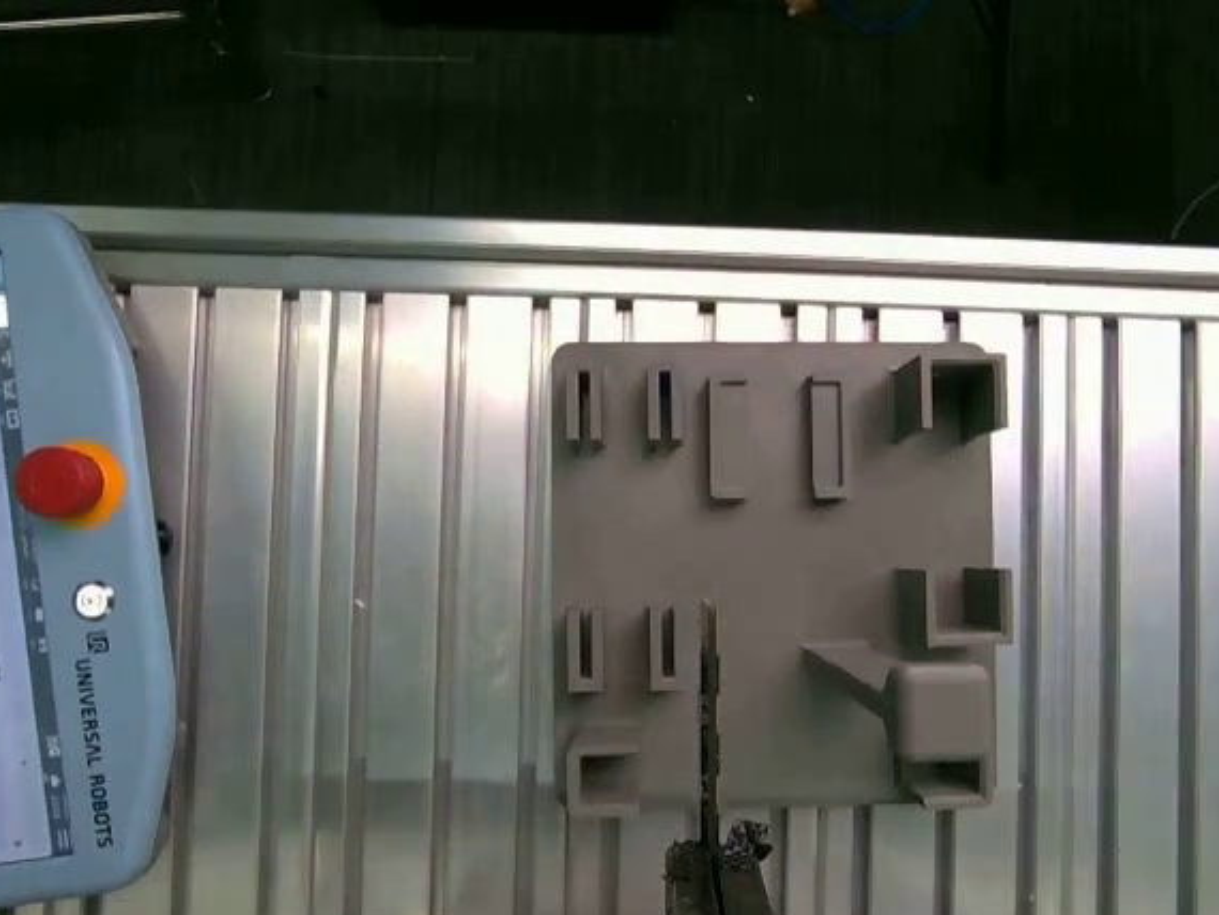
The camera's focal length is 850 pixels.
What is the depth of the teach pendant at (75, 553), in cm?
36.2
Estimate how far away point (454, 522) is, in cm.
39.7
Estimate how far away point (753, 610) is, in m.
0.394
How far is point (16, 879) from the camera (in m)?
0.352
